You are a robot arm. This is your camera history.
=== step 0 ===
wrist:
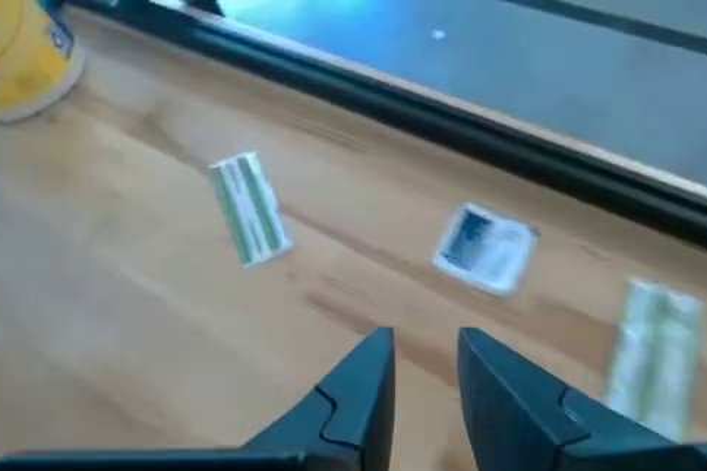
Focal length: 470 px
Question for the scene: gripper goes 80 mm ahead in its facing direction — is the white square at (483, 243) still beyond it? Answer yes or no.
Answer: yes
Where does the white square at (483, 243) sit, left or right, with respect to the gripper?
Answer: right
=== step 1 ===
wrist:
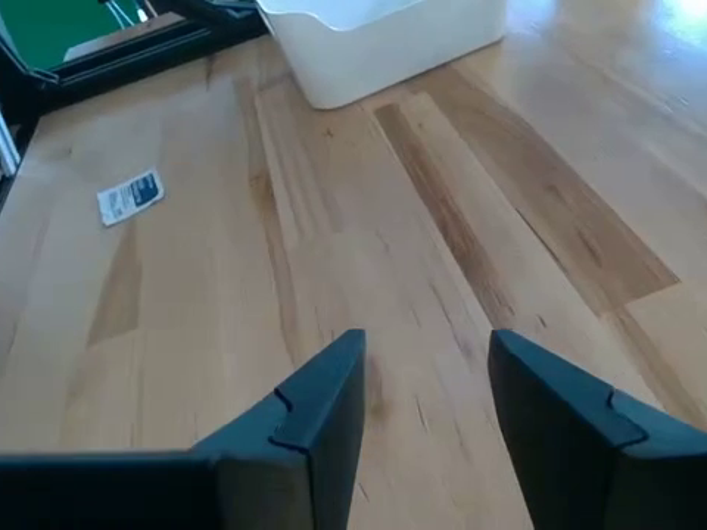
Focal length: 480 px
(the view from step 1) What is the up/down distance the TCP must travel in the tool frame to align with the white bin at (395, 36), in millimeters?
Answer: 93 up
